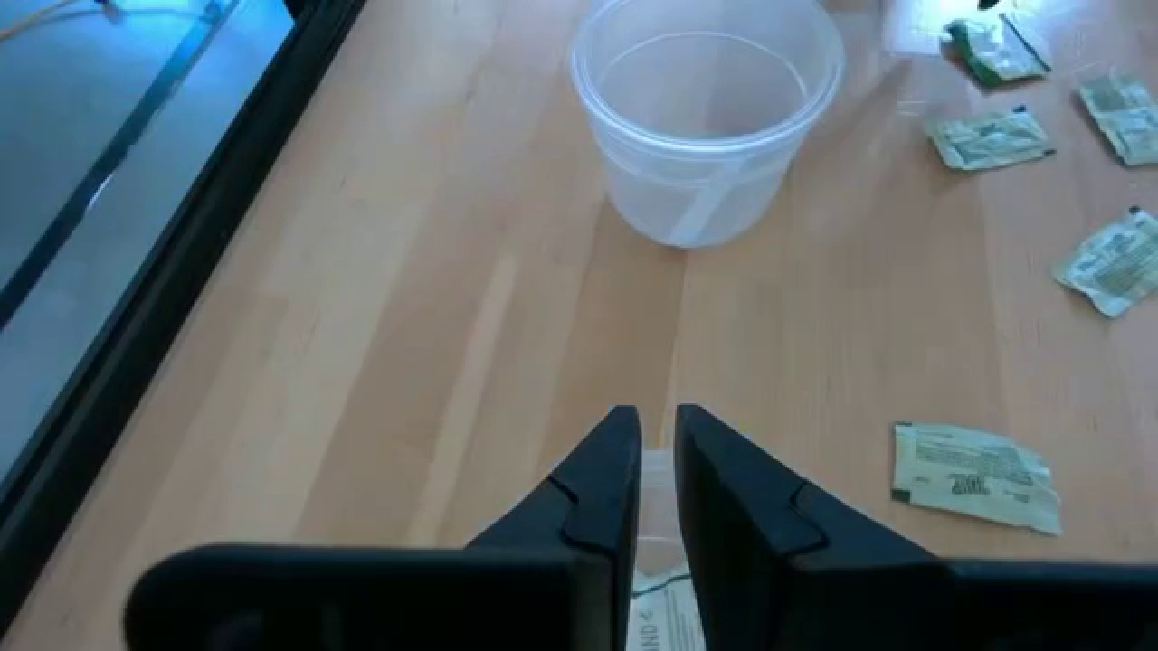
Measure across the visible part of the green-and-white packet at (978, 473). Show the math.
True size ≈ 3.4 cm
Endpoints: (970, 514), (987, 433)
Size in pixels = √((987 - 970)² + (514 - 433)²) = 83 px
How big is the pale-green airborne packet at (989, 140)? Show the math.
True size ≈ 5.7 cm
Endpoints: (937, 149), (1043, 131)
Size in pixels = √((1043 - 937)² + (149 - 131)²) = 108 px
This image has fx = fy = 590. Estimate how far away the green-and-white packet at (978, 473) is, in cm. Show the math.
Depth = focal length · true size / size in pixels = 590 · 3.4 / 83 = 24.2 cm
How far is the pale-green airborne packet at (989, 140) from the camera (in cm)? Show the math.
Depth = focal length · true size / size in pixels = 590 · 5.7 / 108 = 31.1 cm
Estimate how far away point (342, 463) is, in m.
0.25
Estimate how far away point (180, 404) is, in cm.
26.6
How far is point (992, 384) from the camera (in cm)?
24.9
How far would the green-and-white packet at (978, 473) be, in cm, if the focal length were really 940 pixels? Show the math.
Depth = focal length · true size / size in pixels = 940 · 3.4 / 83 = 38.5 cm
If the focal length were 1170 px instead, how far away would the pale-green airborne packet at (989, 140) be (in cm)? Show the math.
Depth = focal length · true size / size in pixels = 1170 · 5.7 / 108 = 61.8 cm
